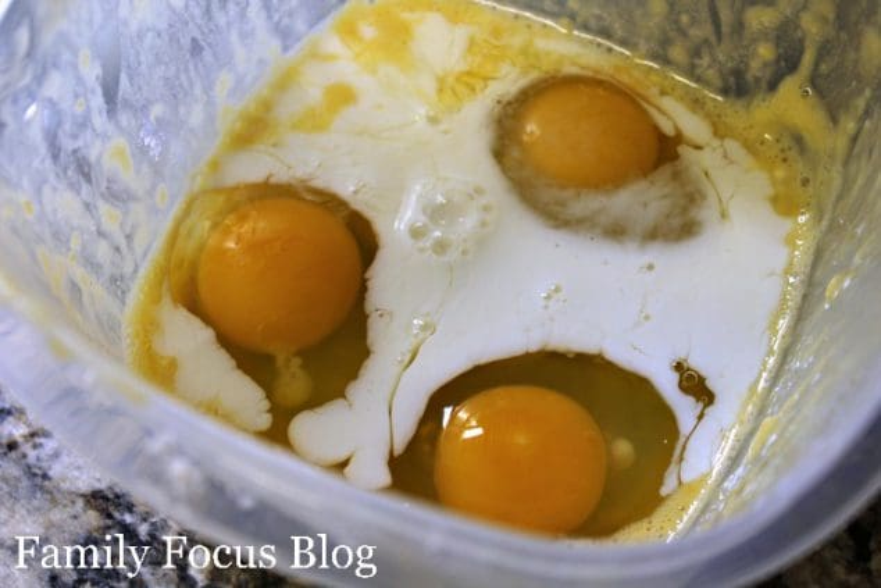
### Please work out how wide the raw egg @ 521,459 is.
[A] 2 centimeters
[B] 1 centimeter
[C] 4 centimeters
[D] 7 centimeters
C

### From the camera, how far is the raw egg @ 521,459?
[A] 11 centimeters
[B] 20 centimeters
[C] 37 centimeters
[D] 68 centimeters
C

